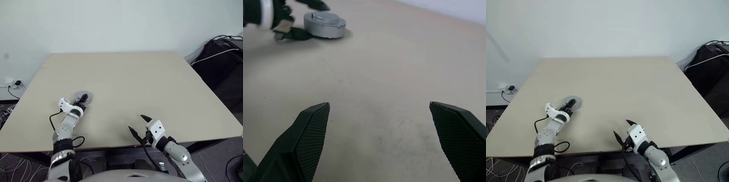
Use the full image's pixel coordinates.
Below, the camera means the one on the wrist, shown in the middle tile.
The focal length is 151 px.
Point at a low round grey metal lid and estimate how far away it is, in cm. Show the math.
Position in the image: (325, 24)
Edges: (303, 22), (345, 26)
Apparent size = sqrt((345 - 303)^2 + (26 - 22)^2) = 42 px
Physical size ≈ 8.5 cm
Depth = focal length * physical size / apparent size = 151 * 8.5 / 42 = 30.6 cm
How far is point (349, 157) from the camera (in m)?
0.138
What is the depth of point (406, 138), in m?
0.162
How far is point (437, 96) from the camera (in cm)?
21.0
